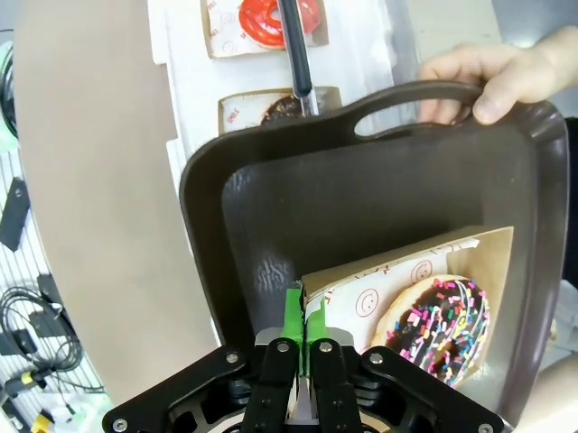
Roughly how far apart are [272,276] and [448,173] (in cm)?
13.9

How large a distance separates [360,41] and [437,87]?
23.5 cm

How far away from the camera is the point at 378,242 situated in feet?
0.684

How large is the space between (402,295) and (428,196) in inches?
2.99

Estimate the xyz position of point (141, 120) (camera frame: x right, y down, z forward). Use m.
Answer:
(-0.190, -0.133, 0.377)

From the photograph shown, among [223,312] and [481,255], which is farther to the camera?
[481,255]

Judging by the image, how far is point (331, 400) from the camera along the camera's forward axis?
7.8 cm

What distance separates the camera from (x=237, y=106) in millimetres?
374

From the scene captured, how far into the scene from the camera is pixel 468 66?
0.197 m

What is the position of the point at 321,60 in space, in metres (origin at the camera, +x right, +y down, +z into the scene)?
(0.040, -0.202, 0.371)

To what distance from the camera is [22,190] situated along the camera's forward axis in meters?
0.489

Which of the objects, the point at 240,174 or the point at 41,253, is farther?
the point at 41,253

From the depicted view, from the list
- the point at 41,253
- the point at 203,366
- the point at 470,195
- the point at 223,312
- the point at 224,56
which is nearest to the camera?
the point at 203,366

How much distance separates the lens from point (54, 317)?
546 mm

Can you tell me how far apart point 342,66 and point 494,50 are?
219 mm

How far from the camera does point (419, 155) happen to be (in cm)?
20.1

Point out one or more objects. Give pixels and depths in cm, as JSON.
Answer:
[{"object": "chocolate sprinkled donut", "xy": [442, 329], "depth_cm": 17.6}]

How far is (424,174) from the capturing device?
205mm
